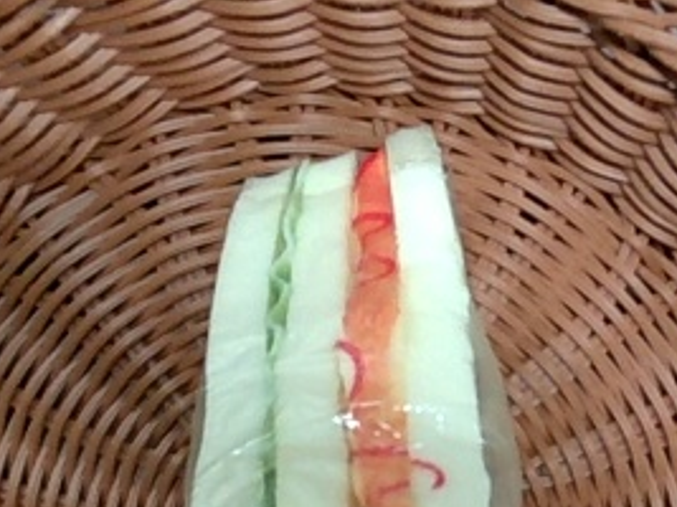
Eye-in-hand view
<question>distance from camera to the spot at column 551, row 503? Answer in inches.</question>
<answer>9.1in</answer>
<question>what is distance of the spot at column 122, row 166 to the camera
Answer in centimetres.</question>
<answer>24.2cm</answer>
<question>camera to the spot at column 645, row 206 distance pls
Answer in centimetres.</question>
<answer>22.4cm</answer>
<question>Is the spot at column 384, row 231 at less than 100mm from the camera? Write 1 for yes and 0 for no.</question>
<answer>0</answer>
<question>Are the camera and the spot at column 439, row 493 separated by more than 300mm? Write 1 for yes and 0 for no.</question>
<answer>0</answer>
